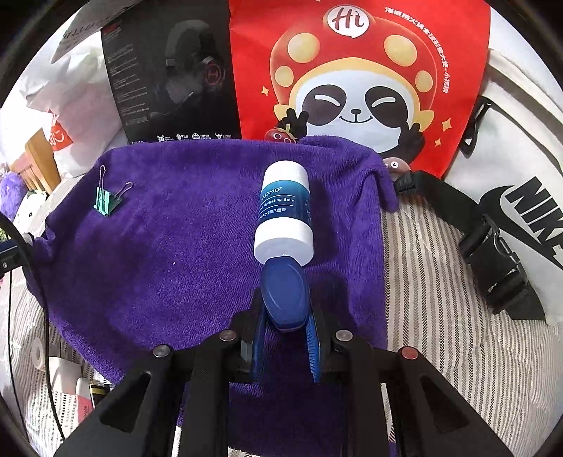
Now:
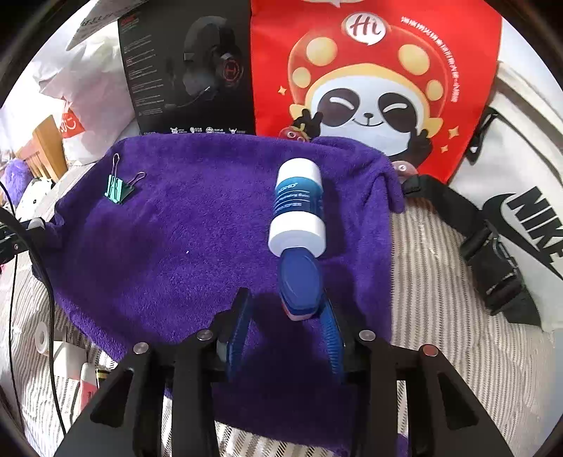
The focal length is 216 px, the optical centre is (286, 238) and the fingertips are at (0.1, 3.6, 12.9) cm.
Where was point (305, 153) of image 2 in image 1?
[291, 155]
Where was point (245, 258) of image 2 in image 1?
[232, 267]
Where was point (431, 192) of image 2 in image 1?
[425, 188]
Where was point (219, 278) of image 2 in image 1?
[205, 290]
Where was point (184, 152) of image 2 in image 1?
[169, 160]
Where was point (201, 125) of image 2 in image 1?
[187, 131]
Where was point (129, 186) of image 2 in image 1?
[117, 197]
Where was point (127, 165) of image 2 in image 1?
[114, 176]
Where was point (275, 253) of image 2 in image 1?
[261, 261]
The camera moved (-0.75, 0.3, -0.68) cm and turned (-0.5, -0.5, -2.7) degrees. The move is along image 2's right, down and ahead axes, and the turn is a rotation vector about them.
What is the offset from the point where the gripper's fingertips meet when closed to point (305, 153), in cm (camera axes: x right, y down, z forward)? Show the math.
Same point in image 1: (291, 155)
Lens distortion: small
With the camera's turn undone = (291, 155) rotated by (0.5, 0.5, 2.7) degrees = (297, 153)
Disparity in x = 297 − 305 = -8 px, too small to triangulate
Depth by eye ≈ 18.2 cm
Right of the camera ≈ 1.7 cm
Down from the camera ≈ -7.6 cm
Offset = (right, down, depth) − fingertips = (1.7, -7.6, 18.2) − (0.1, 3.6, 12.9) = (1.6, -11.2, 5.3) cm
If I closed now, would that point be between the fingertips? no
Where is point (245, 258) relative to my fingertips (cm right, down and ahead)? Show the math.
Same point in image 1: (232, 267)
Lens distortion: too large to triangulate
Depth by eye ≈ 14.8 cm
Right of the camera = (x − centre x) × depth ÷ focal length = (245 − 286) × 14.8 ÷ 216 = -2.8 cm
Down from the camera = (y − centre y) × depth ÷ focal length = (258 − 238) × 14.8 ÷ 216 = 1.4 cm
Offset = (right, down, depth) − fingertips = (-2.8, 1.4, 14.8) − (0.1, 3.6, 12.9) = (-2.9, -2.2, 1.9) cm
If I closed now, would that point be between the fingertips? no
